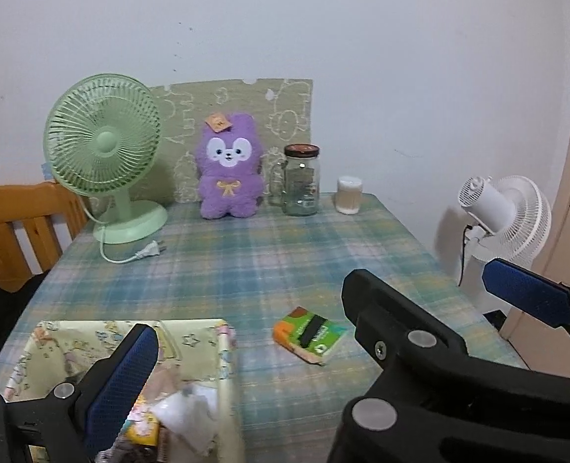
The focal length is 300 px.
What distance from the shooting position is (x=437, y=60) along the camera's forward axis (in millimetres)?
623

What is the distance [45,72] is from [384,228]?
0.852 metres

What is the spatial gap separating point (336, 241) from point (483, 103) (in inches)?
25.34

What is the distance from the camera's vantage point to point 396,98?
0.663 m

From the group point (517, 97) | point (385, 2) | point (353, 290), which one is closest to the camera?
point (353, 290)

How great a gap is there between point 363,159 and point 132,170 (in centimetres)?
53.0

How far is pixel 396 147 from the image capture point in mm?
723

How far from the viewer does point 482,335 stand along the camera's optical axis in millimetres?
332

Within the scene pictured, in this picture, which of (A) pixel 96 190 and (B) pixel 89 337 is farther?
(A) pixel 96 190

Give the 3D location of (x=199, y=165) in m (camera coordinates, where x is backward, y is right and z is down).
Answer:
(-0.606, -0.176, -0.137)

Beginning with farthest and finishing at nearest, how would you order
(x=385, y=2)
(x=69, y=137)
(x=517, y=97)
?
(x=517, y=97)
(x=385, y=2)
(x=69, y=137)

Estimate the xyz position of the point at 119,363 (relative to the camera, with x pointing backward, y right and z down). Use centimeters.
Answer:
(-7.9, -5.2, 4.1)

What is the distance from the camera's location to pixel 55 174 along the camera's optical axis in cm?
39.5

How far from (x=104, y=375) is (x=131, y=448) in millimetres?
179

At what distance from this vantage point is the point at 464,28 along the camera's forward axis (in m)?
0.581

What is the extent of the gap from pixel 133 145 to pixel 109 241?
0.684ft

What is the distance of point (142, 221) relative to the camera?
0.574m

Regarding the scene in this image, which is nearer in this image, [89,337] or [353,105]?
[89,337]

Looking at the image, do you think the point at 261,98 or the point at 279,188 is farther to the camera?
the point at 279,188

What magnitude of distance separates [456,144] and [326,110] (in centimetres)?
40.0

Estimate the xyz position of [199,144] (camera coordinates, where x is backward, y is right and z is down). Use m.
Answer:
(-0.603, -0.178, -0.183)

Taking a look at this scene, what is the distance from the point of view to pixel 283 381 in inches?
11.55

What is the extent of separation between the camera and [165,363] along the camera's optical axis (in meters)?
0.247
